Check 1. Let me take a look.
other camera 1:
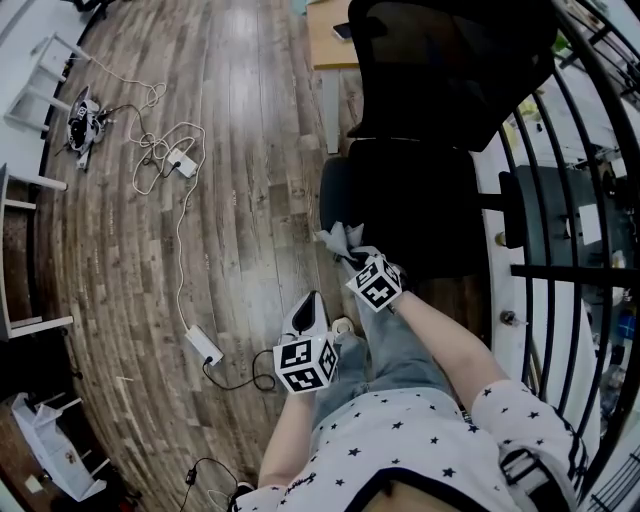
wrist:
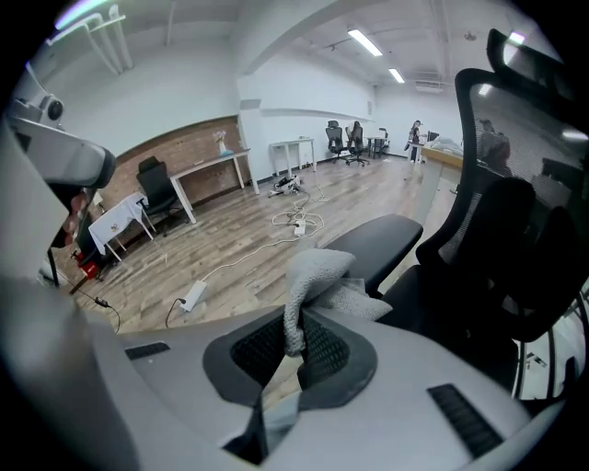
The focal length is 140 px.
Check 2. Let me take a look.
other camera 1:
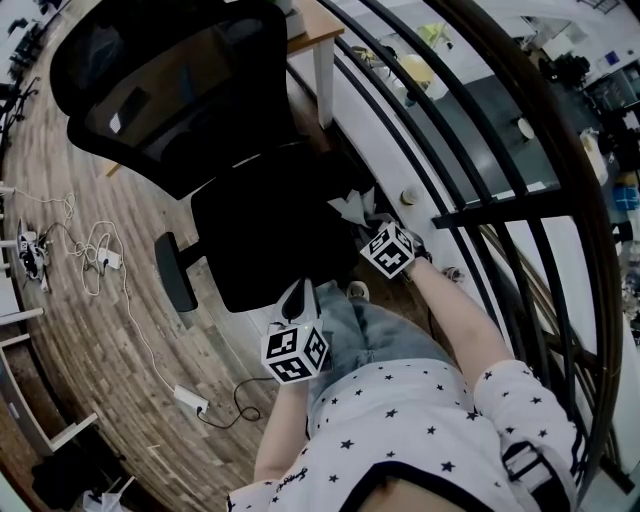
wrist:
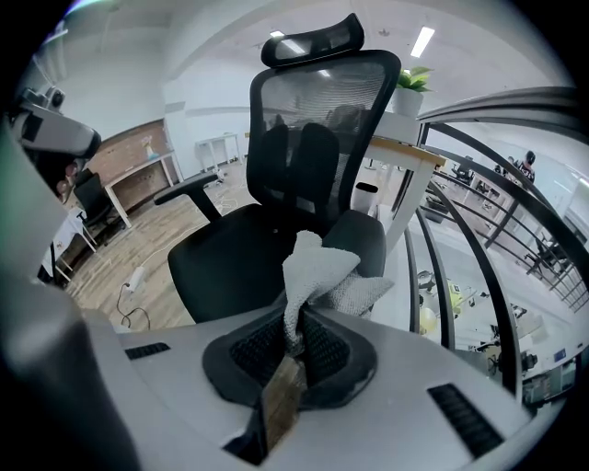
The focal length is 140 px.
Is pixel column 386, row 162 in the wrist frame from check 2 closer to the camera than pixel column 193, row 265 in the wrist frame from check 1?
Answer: yes
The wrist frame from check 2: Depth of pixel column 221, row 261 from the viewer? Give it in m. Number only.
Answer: 0.38
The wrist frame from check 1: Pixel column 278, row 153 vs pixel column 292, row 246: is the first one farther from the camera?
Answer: yes
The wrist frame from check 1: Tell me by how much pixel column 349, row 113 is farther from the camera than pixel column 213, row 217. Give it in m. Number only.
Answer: 1.55
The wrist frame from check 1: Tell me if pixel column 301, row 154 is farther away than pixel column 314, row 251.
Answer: yes
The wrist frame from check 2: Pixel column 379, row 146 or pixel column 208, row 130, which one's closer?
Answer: pixel column 379, row 146
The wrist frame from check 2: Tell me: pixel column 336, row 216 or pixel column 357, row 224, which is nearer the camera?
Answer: pixel column 357, row 224
